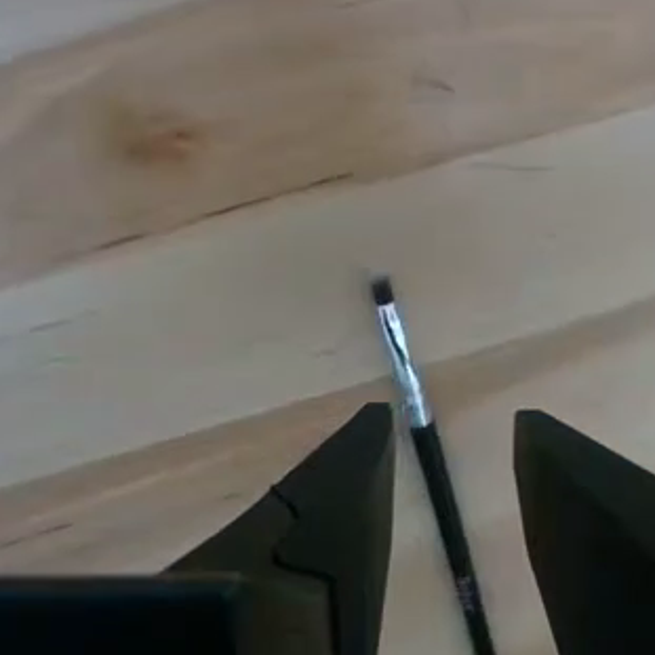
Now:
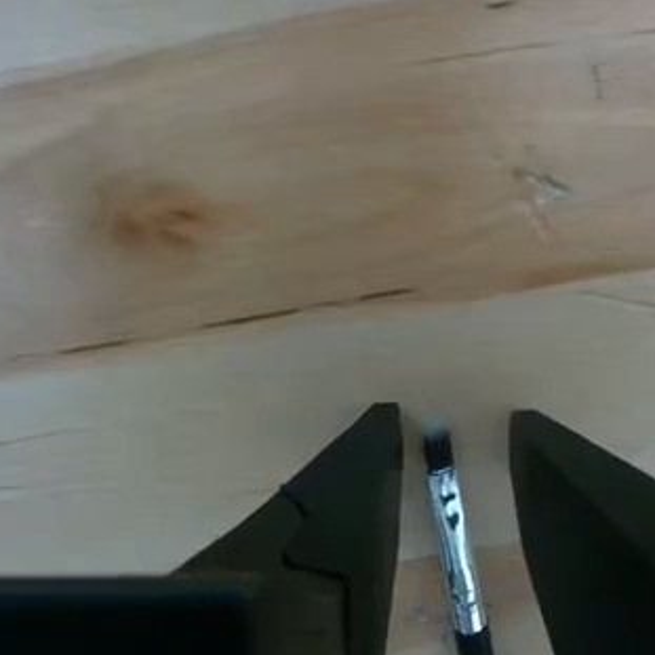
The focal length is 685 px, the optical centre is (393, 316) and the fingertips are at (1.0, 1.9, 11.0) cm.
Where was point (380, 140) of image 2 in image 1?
[316, 66]
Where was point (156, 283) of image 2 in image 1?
[164, 188]
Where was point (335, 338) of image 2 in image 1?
[301, 217]
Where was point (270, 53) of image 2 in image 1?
[231, 10]
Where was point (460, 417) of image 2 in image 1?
[397, 268]
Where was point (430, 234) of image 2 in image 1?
[359, 132]
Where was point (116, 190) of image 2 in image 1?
[127, 121]
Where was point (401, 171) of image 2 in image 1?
[334, 88]
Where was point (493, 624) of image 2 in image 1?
[439, 419]
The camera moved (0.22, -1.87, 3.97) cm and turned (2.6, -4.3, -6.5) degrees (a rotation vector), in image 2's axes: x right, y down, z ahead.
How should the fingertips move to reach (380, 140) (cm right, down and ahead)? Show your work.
In image 1: (316, 66)
Lens distortion: small
With the camera's turn undone = (316, 66) rotated by (-2.6, 4.3, 6.5) degrees = (395, 98)
Parallax in y = 98 - 140 = -42 px
Pixels from centre = 98 - 316 = -218 px
Depth = (focal length × move down - pixels from centre × move ahead) / parallax = (685 × (-1.87) - (-218) × 3.97) / (-42) = (-1280.95 - (-865.46)) / (-42) = -415.49 / (-42) = 9.9 cm
Right of the camera = (x - centre x) × depth / focal length = (380 - 393) × 9.9 / 685 = -0.2 cm
Down from the camera = (y - centre y) × depth / focal length = (140 - 316) × 9.9 / 685 = -2.5 cm
Offset = (right, down, depth) - fingertips = (-0.2, -2.5, 9.9) - (1.0, 1.9, 11.0) = (-1.2, -4.4, -1.1) cm
Between the fingers? no
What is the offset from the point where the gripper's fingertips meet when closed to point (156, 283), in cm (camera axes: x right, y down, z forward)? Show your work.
In image 1: (164, 188)
Lens distortion: small
With the camera's turn undone = (164, 188) rotated by (-2.6, 4.3, 6.5) degrees = (235, 201)
Parallax in y = 201 - 283 = -82 px
Pixels from centre = 201 - 316 = -115 px
Depth = (focal length × move down - pixels from centre × move ahead) / parallax = (685 × (-1.87) - (-115) × 3.97) / (-82) = (-1280.95 - (-456.55)) / (-82) = -824.4 / (-82) = 10.1 cm
Right of the camera = (x - centre x) × depth / focal length = (156 - 393) × 10.1 / 685 = -3.5 cm
Down from the camera = (y - centre y) × depth / focal length = (283 - 316) × 10.1 / 685 = -0.5 cm
Offset = (right, down, depth) - fingertips = (-3.5, -0.5, 10.1) - (1.0, 1.9, 11.0) = (-4.5, -2.4, -0.9) cm
Between the fingers? no
